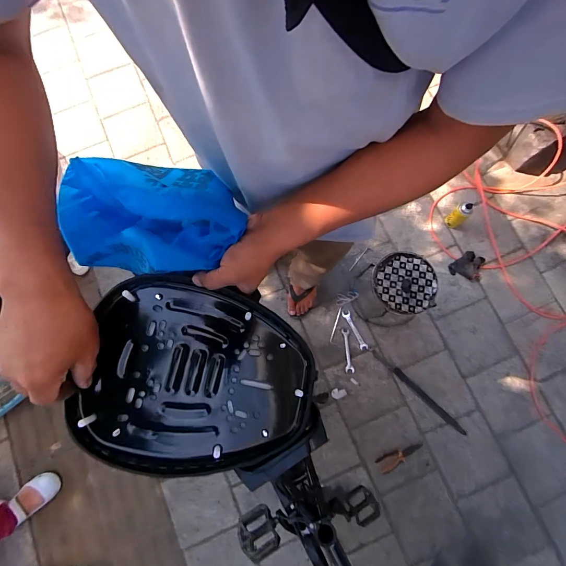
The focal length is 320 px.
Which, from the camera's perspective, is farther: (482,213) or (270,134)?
(482,213)

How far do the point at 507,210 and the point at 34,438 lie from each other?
7.042 feet

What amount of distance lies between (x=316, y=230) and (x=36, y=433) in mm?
1491

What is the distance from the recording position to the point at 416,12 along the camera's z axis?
0.176 meters

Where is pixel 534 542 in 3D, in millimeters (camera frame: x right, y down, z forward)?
(920, 948, 1155)

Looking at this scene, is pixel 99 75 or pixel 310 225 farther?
pixel 99 75

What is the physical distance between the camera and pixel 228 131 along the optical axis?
0.300 metres

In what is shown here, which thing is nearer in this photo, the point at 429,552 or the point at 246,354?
the point at 246,354

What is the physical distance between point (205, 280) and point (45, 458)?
4.389ft

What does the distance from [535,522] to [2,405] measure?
2071 mm

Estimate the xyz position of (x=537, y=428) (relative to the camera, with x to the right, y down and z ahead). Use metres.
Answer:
(0.984, 0.564, 1.224)

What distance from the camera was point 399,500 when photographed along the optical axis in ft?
3.858

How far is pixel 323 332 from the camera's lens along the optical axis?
51.20 inches

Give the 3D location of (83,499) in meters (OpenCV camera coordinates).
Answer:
(-0.741, 0.807, 1.177)

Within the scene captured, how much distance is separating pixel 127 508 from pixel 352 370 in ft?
3.284

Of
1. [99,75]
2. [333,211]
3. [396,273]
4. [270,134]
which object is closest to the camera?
[270,134]

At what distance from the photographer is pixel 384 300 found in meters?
1.055

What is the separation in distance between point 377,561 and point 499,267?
119.7 cm

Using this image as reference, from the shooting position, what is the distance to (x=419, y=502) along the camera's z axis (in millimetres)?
1144

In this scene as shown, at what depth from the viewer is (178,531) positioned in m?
1.145

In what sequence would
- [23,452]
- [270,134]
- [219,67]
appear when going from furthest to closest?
[23,452] > [270,134] > [219,67]

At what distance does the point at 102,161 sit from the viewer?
0.434 m

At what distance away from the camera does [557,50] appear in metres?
0.213
